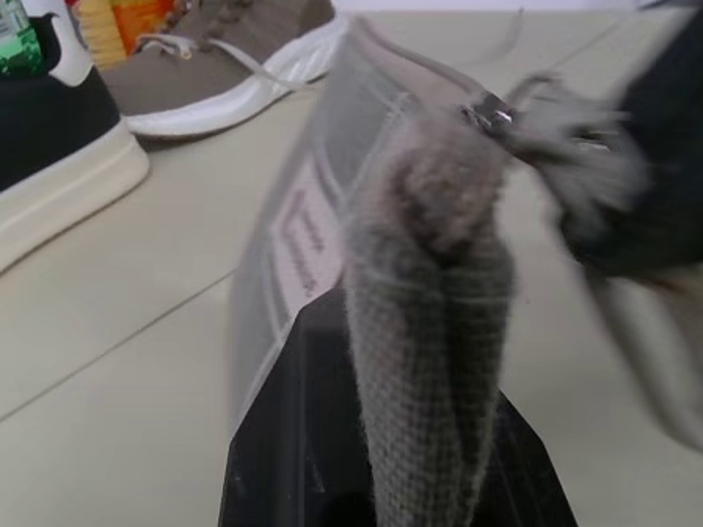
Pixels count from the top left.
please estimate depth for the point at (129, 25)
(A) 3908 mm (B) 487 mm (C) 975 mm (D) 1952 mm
(B) 487 mm
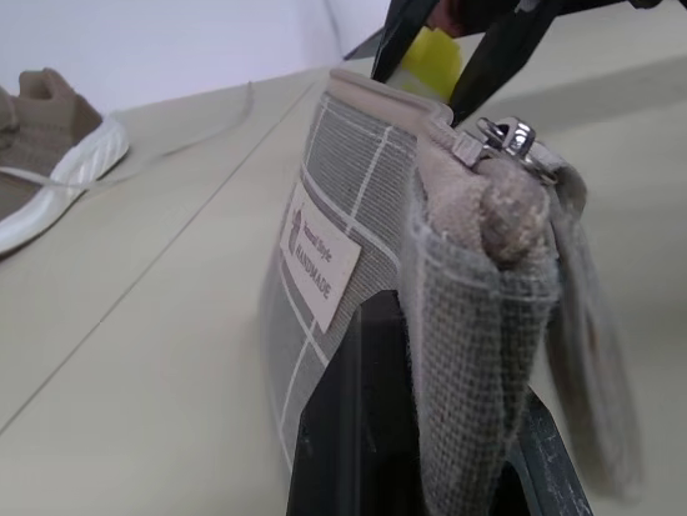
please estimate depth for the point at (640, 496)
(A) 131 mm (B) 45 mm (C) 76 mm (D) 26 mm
(A) 131 mm
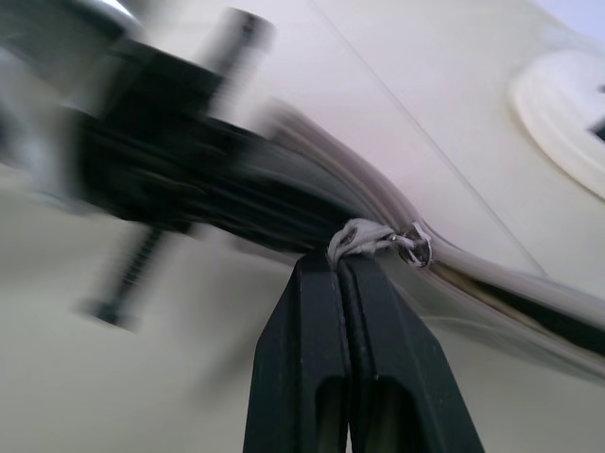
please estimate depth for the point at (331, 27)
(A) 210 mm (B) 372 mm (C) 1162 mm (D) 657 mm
(B) 372 mm
